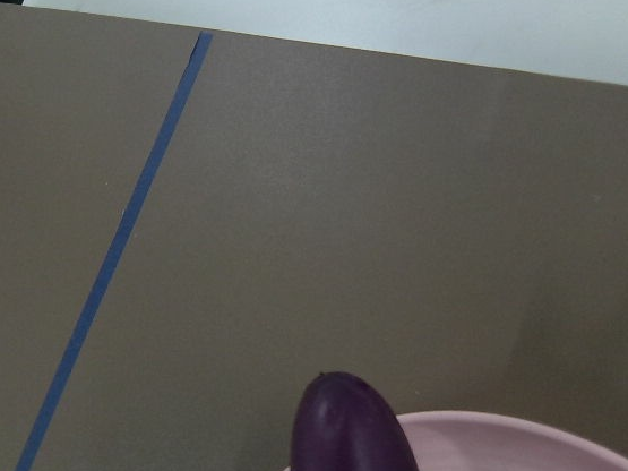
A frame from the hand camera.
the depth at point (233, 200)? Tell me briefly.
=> The distance from the camera to point (233, 200) is 27.2 centimetres.
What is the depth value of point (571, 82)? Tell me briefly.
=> Relative to the camera, point (571, 82) sits at a depth of 21.4 centimetres.
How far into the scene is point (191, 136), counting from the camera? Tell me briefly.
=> Along the camera's viewing axis, point (191, 136) is 29.5 centimetres out.
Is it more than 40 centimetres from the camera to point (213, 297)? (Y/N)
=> N
